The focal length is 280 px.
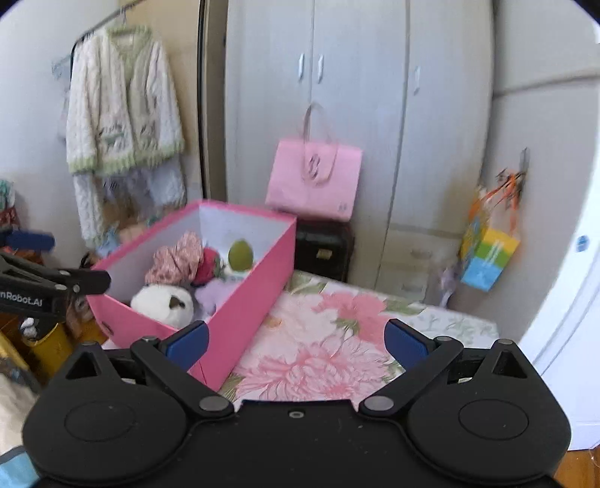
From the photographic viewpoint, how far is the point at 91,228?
936mm

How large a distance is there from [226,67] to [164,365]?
1178 millimetres

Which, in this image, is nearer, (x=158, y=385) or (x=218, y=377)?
(x=158, y=385)

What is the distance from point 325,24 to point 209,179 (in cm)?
91.4

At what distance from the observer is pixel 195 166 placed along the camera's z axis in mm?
1276

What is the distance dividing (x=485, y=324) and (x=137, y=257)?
59.6 centimetres

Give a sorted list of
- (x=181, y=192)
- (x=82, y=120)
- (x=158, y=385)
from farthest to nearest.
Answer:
(x=181, y=192) > (x=82, y=120) > (x=158, y=385)

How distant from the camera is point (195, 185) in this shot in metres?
1.33

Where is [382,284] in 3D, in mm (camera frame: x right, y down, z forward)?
(399, 114, 1249)

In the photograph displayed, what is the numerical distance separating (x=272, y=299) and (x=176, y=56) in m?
1.28

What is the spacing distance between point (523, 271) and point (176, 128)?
137.2 cm

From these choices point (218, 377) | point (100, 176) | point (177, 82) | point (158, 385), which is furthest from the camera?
point (177, 82)

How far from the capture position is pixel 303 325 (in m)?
0.41

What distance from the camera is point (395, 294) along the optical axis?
4.139 feet

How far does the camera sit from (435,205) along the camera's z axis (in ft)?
3.31

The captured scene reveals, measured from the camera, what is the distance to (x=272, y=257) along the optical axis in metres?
0.38

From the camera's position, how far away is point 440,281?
1.06m

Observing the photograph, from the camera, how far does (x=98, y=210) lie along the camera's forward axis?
946 millimetres

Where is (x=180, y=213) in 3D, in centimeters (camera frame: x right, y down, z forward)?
(-20.3, -8.2, 46.2)

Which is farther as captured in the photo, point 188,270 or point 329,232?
point 329,232

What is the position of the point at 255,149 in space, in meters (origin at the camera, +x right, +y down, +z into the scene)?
(-0.161, -0.446, 1.060)

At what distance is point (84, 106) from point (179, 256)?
0.87 metres

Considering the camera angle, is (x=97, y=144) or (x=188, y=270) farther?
(x=97, y=144)
